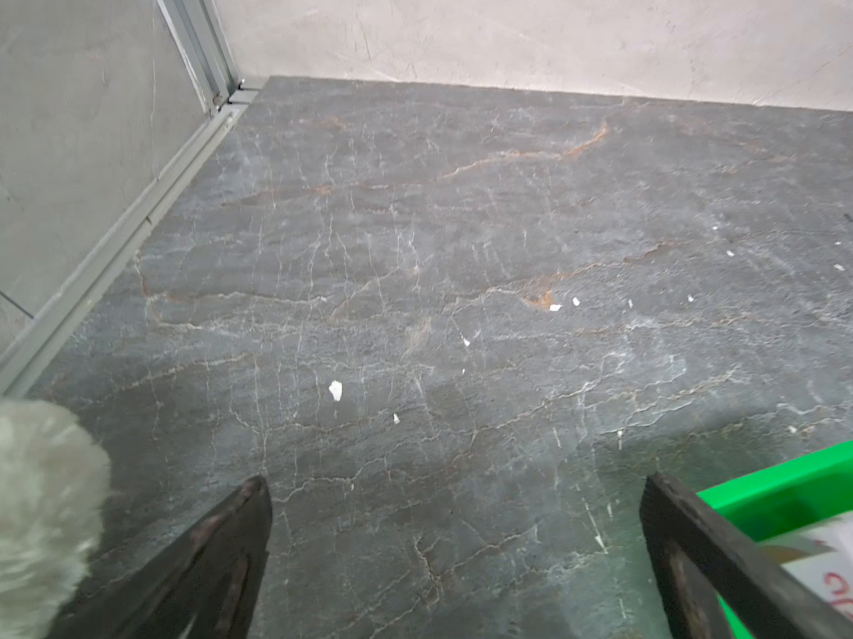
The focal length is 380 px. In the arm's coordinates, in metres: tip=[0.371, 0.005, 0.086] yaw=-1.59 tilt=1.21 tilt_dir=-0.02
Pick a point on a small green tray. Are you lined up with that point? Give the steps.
Small green tray: at (852, 477)
Spot straight below the gripper: (453, 564)
Error right in the picture ≈ 0.154 m
Error up in the picture ≈ 0.021 m
Picture right, in the arm's axes = (cos(yaw), sin(yaw)) = (cos(-1.59), sin(-1.59)) = (-0.019, -1.000)
Picture up, in the arm's axes = (-sin(yaw), cos(yaw)) = (1.000, -0.019)
Move = error right × picture right + error up × picture up = 0.154 × (-0.019, -1.000) + 0.021 × (1.000, -0.019) = (0.018, -0.154) m
New position = tip + move = (0.371, 0.005) + (0.018, -0.154) = (0.389, -0.149) m
Distance to move = √(0.018² + (-0.154)²) = 0.155 m
Lined up (within 0.02 m)? 0.155 ≥ 0.02, so no
